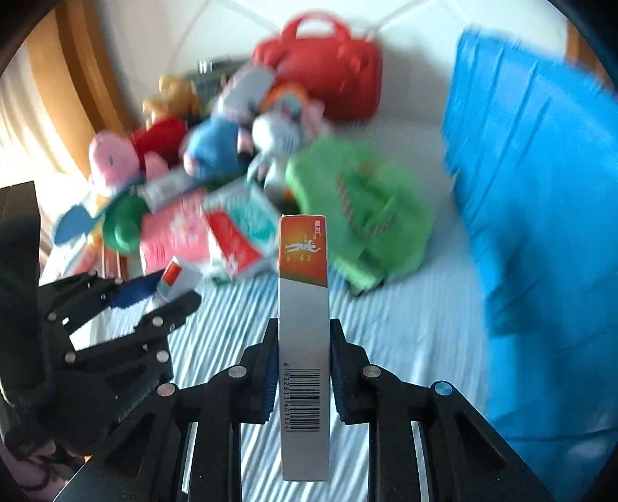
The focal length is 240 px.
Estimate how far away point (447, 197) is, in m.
0.369
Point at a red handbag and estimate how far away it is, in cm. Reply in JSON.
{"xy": [328, 73], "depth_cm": 38.9}
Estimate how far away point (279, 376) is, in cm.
9.5
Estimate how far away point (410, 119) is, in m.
0.542
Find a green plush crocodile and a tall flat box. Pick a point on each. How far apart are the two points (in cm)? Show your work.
Green plush crocodile: at (359, 209), depth ≈ 29.2 cm
Tall flat box: at (303, 348), depth ≈ 9.8 cm
Gap across the image ≈ 12.6 cm
Depth gap = 29.2 - 9.8 = 19.4 cm
Straight-line distance = sqrt(gap across the image^2 + depth gap^2) = sqrt(12.6^2 + 19.4^2) = 23.1 cm
